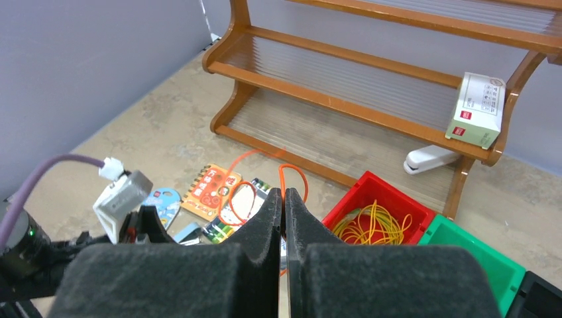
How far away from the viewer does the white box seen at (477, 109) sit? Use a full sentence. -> Judging by eye, the white box seen at (477, 109) is 0.371 m from the camera.
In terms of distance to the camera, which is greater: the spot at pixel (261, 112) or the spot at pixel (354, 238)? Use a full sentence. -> Measured from the camera, the farther of the spot at pixel (261, 112) and the spot at pixel (354, 238) is the spot at pixel (261, 112).
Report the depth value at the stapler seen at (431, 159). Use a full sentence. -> From where the picture was taken, the stapler seen at (431, 159) is about 0.495 m away.
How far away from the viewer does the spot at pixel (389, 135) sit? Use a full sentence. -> The depth at the spot at pixel (389, 135) is 0.599 m.
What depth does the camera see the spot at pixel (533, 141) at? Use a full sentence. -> The distance from the camera to the spot at pixel (533, 141) is 0.512 m.
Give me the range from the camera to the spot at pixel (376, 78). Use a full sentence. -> The distance between the lens and the spot at pixel (376, 78) is 0.498 m.
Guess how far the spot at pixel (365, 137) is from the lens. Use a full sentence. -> Seen from the camera, the spot at pixel (365, 137) lies at a depth of 0.602 m.
